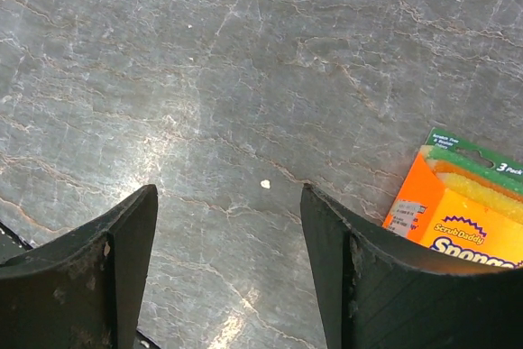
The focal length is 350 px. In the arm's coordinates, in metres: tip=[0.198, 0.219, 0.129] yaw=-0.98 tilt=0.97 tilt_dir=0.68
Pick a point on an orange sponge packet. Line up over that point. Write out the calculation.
Orange sponge packet: at (457, 206)
Where the gripper would land: (247, 187)
Offset right in the image ≈ 0.116 m
Offset up in the image ≈ -0.009 m
Image right, in the arm's axes = (cos(yaw), sin(yaw)) = (cos(-0.98), sin(-0.98)) = (0.557, -0.830)
Image up, in the arm's axes = (-sin(yaw), cos(yaw)) = (0.830, 0.557)
Move = offset right · image right + offset up · image up = 0.116 · (0.557, -0.830) + (-0.009) · (0.830, 0.557) = (0.057, -0.101) m
New position = tip + move = (0.198, 0.219) + (0.057, -0.101) = (0.255, 0.118) m
Distance to move = √(0.057² + (-0.101)²) = 0.116 m
Lined up before moving (within 0.02 m)? 0.116 ≥ 0.02, so no
